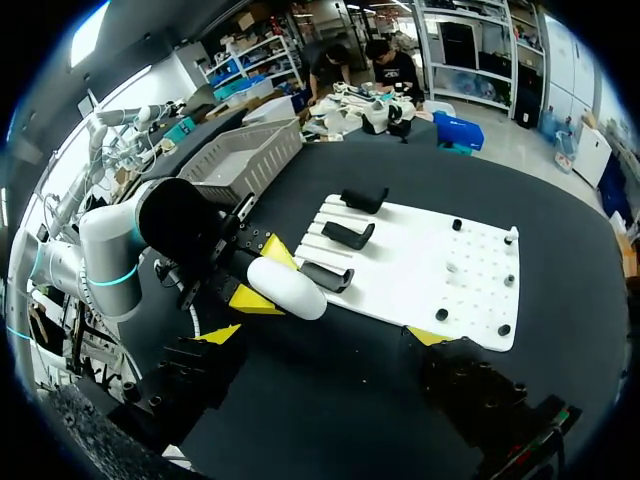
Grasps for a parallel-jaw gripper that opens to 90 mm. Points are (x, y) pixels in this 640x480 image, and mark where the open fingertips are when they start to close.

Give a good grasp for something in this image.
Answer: [[343, 255], [355, 227]]

